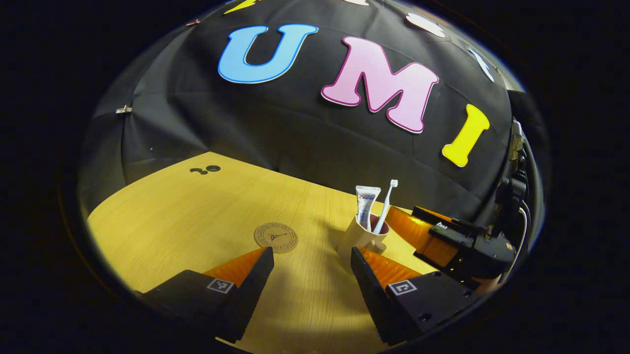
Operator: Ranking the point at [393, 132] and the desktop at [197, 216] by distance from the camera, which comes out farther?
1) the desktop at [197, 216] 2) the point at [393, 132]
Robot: 2) the point at [393, 132]
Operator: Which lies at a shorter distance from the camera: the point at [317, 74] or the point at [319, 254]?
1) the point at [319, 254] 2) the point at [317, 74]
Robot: 1) the point at [319, 254]
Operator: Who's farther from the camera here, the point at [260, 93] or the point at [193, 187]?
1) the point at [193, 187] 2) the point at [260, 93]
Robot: 2) the point at [260, 93]
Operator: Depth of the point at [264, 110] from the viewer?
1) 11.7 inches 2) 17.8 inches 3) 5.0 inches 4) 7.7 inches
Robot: 2) 17.8 inches
